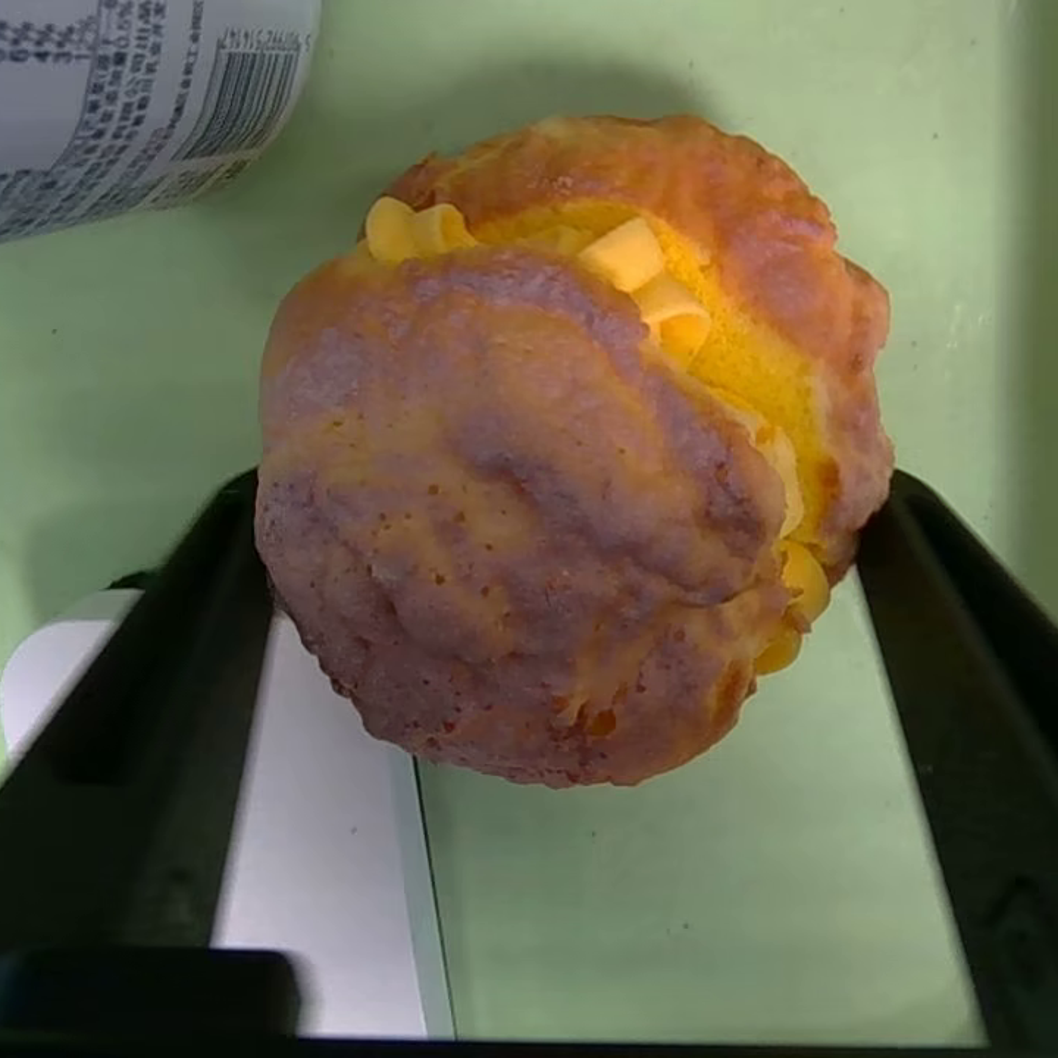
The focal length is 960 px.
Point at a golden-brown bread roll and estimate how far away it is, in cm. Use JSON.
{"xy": [575, 468], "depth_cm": 9.0}
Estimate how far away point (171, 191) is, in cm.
10.8
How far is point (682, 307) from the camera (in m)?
0.10
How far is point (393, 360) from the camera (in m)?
0.09
